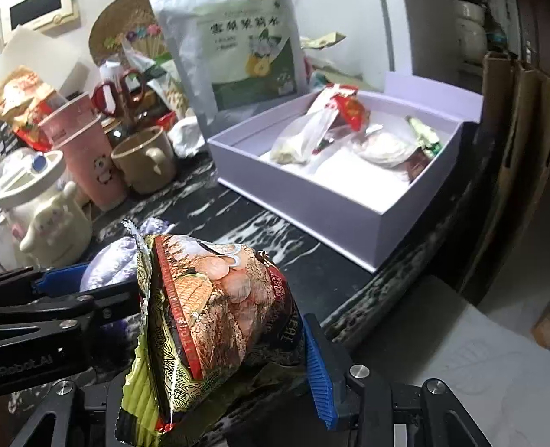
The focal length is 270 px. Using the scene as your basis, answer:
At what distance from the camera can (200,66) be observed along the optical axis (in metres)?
0.31

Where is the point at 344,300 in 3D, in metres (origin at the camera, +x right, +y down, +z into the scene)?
(0.051, 0.055, 0.185)

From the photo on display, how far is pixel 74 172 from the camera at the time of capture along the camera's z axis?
0.963 feet

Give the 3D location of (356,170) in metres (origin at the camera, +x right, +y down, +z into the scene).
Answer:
(0.095, -0.062, 0.295)

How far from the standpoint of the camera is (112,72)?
1.123ft

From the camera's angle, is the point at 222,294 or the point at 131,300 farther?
the point at 131,300

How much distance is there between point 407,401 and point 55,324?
4.76 inches

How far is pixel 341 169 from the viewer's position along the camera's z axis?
0.988 feet

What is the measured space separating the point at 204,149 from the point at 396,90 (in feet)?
1.37

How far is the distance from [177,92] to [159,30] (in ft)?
0.76

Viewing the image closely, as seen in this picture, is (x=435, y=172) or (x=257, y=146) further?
(x=257, y=146)

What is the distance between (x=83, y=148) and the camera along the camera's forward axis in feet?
0.91

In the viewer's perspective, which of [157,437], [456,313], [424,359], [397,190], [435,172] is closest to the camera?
[157,437]

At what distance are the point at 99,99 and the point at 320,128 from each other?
11.57 inches

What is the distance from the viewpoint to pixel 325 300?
188 mm

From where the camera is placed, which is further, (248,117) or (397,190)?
(248,117)

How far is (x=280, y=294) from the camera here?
3.43 inches

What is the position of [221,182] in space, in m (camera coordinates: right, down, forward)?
(-0.065, -0.051, 0.325)

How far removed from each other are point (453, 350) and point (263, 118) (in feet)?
1.57

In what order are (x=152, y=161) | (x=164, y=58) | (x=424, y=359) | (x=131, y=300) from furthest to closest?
(x=164, y=58), (x=424, y=359), (x=152, y=161), (x=131, y=300)

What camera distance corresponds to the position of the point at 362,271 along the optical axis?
0.655 feet

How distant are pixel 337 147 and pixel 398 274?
0.654 ft

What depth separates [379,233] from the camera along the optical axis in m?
0.17
